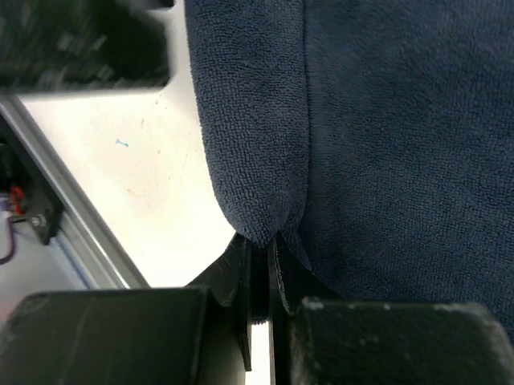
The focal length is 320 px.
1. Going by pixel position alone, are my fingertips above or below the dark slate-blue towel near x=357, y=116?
below
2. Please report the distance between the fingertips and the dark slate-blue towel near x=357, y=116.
6.8 centimetres
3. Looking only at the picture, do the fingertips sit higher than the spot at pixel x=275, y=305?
yes
